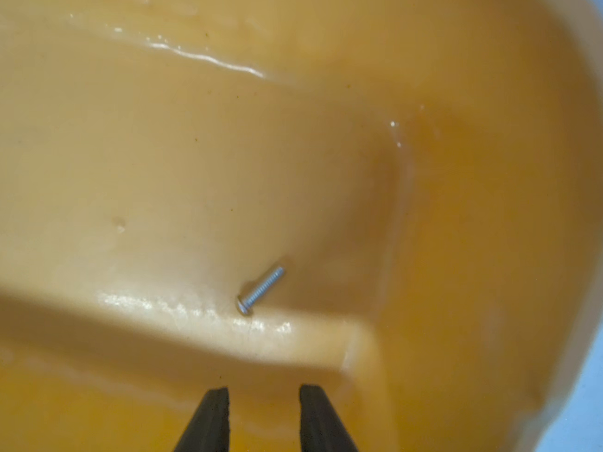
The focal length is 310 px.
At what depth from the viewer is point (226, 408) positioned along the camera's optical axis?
85 mm

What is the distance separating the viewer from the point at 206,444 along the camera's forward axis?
68 mm

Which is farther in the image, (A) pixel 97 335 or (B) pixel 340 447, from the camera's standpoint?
(A) pixel 97 335

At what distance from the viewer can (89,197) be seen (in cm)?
11.2

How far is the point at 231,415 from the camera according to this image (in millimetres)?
139

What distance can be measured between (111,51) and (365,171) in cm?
9.9

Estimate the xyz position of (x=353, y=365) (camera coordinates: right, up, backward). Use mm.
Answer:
(22, -57, -141)

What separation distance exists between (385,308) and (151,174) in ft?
0.351

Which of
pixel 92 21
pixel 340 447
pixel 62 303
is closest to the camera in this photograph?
pixel 340 447

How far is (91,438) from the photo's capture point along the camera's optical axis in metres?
0.116

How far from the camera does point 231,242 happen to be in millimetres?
123

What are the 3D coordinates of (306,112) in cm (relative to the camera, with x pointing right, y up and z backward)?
(0.1, 3.8, -11.4)

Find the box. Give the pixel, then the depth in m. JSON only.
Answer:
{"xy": [193, 224], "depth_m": 0.119}

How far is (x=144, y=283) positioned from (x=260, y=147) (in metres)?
0.071

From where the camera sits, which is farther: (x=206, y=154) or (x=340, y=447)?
(x=206, y=154)

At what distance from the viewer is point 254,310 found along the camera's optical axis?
131 millimetres

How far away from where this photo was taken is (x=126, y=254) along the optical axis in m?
0.118

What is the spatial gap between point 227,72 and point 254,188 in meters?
0.039
